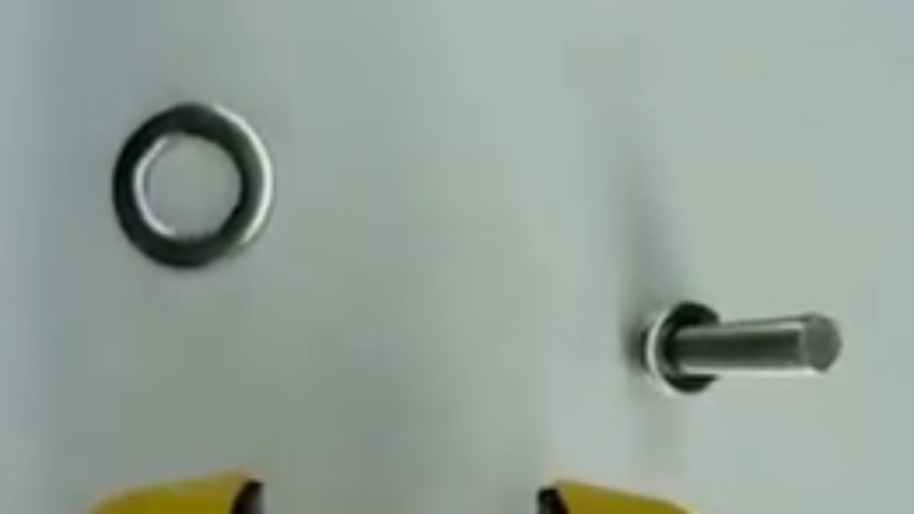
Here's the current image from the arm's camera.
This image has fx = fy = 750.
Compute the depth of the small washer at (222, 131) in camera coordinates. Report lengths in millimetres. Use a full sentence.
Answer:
From the lens, the small washer at (222, 131) is about 159 millimetres away.
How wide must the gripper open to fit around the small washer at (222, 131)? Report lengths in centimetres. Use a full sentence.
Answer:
To fit around the small washer at (222, 131), the fingers should spread 3.5 centimetres.
